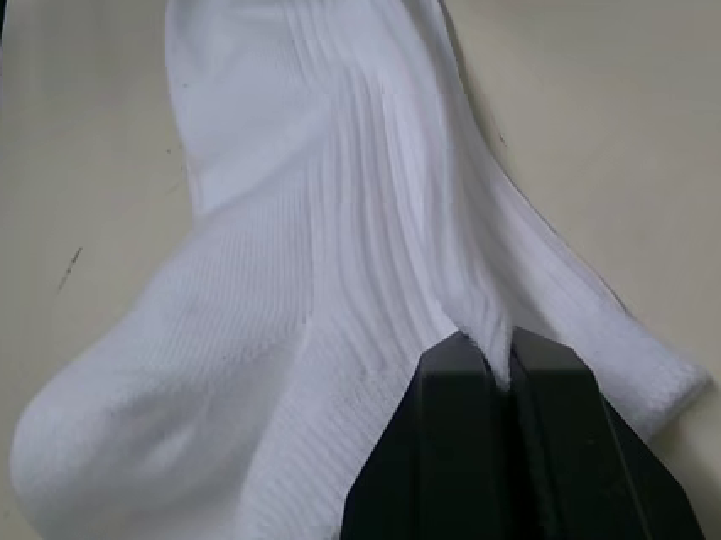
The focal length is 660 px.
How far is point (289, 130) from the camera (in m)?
0.16
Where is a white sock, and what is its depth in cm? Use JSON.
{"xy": [193, 453], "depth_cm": 10.7}
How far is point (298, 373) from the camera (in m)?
0.11
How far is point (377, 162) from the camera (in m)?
0.14
